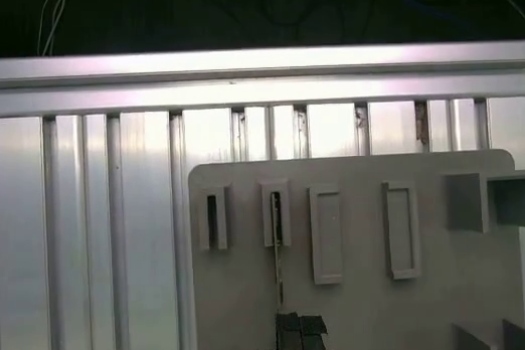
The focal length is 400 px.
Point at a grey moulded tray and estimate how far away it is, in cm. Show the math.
Position in the image: (377, 259)
Edges: (194, 292), (521, 276)
Size in pixels = √((521 − 194)² + (292 − 276)²) = 327 px
True size ≈ 20.7 cm
Depth = focal length × true size ÷ size in pixels = 400 × 20.7 ÷ 327 = 25.3 cm
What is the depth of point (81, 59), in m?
0.25
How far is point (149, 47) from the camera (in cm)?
108.5
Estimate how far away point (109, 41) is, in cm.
107.9
